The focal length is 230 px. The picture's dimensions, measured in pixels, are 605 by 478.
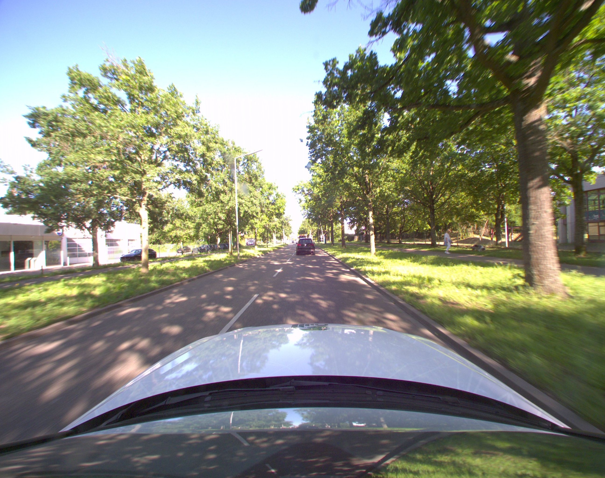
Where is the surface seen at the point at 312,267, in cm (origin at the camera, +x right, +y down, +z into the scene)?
(30, 157, 1209)

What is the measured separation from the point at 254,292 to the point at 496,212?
24088 millimetres

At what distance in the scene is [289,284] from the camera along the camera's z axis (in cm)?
767

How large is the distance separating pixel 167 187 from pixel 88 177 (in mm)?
2999

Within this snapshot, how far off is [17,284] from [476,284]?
16.4 m

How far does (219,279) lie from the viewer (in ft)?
31.1

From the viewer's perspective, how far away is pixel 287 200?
3395 cm

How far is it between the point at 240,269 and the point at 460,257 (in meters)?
12.3

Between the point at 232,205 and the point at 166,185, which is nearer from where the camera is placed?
the point at 166,185

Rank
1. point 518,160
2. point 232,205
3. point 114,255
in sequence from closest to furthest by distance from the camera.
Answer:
point 518,160 < point 232,205 < point 114,255

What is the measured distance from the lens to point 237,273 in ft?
36.6

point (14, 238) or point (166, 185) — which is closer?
point (166, 185)

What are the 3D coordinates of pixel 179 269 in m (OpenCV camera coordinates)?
(-6.58, 1.63, 11.74)

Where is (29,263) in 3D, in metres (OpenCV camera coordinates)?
(-29.16, 2.70, 23.82)

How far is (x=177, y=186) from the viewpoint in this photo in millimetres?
11622

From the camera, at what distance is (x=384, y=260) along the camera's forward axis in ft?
44.4

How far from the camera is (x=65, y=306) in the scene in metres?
5.42

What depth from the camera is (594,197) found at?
2680cm

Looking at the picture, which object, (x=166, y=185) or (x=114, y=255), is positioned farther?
(x=114, y=255)

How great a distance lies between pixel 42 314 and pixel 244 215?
59.5 feet

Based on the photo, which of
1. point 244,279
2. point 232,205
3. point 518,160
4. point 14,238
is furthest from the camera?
point 14,238

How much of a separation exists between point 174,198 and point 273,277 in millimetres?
9592

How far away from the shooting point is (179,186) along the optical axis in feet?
38.7
